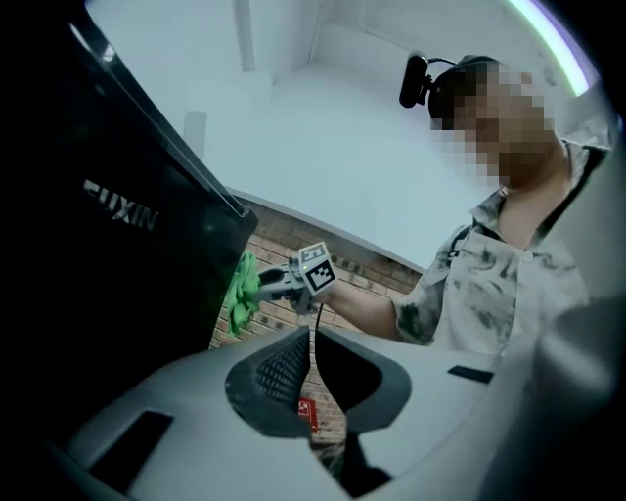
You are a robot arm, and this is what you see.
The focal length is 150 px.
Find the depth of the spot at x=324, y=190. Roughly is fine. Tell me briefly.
631 millimetres.
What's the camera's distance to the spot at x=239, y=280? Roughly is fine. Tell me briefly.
Close to 253 millimetres.
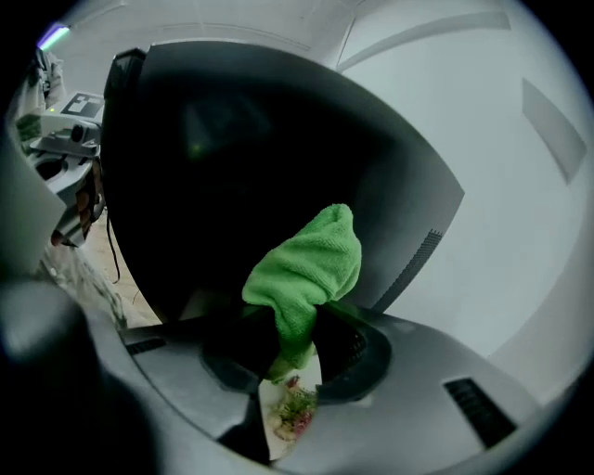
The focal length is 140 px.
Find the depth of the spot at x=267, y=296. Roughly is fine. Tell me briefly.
88 millimetres.
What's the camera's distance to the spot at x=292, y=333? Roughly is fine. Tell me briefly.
Close to 83 millimetres.
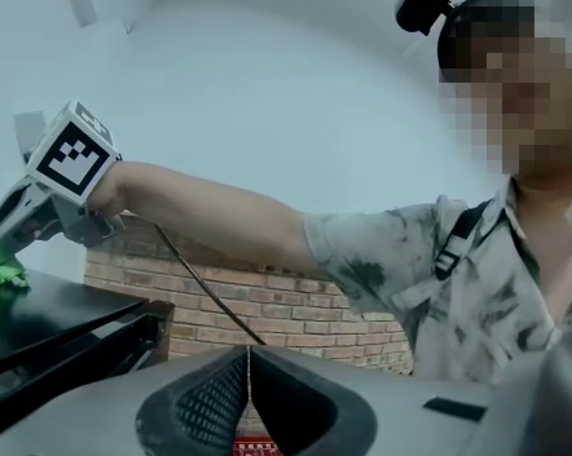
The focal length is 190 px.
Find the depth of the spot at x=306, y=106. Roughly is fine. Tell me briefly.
780 millimetres.
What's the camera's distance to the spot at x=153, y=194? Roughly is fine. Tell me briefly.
Close to 200 millimetres.
